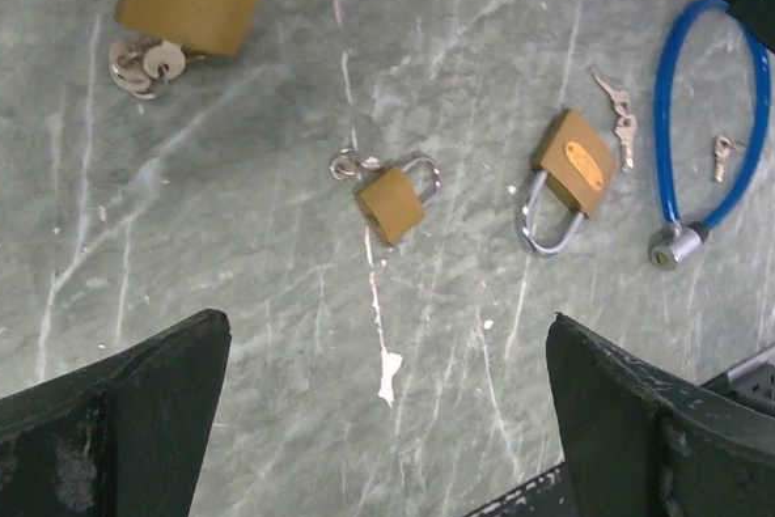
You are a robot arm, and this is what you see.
[request] Reading the image from its left edge, does the small padlock at 389,200 come later than the brass padlock at 575,160?
[reply] no
[request] If the photo is flipped horizontally, on which side of the small padlock at 389,200 would the brass padlock at 575,160 appear: right or left?
[reply] left
